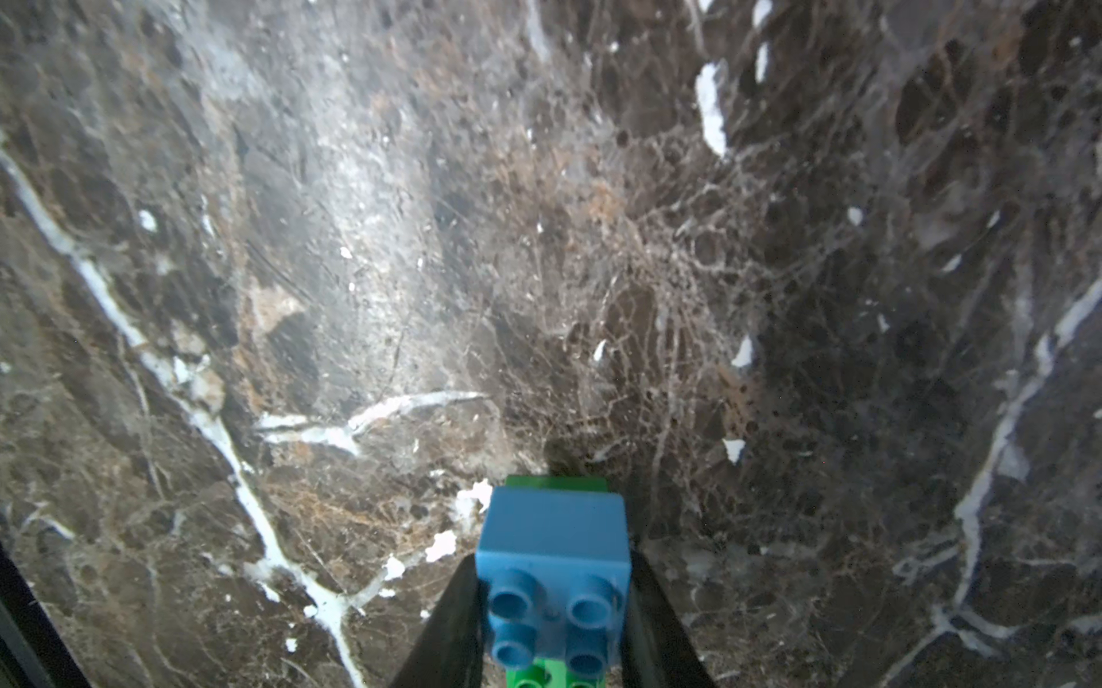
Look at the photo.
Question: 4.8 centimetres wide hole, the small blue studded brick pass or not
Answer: Yep

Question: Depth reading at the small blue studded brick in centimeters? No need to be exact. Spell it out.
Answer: Eight centimetres

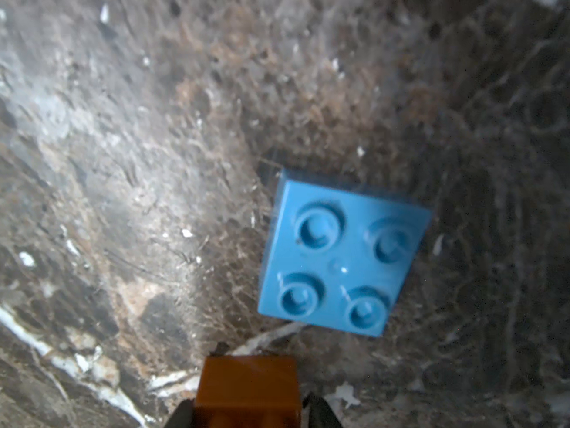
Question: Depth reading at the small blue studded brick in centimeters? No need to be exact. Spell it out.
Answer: Seven centimetres

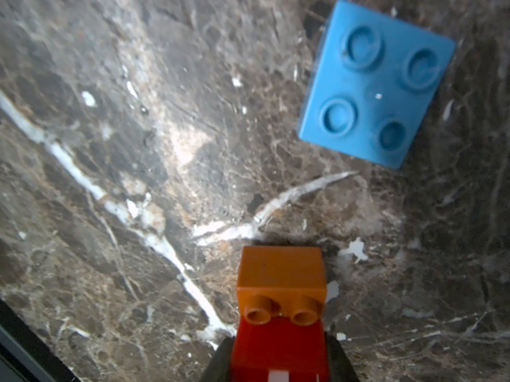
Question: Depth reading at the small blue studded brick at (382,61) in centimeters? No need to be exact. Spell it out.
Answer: Six centimetres

